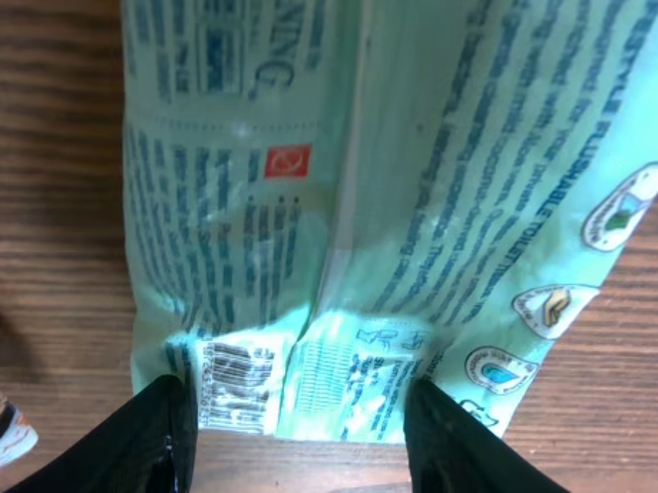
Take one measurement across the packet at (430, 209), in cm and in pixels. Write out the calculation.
Real span ~ 9.0 cm
Edges: (125, 209), (647, 209)
Span in pixels = 647 - 125 = 522 px
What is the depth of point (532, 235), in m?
0.078
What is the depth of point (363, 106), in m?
0.068
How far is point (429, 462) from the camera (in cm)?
8.0
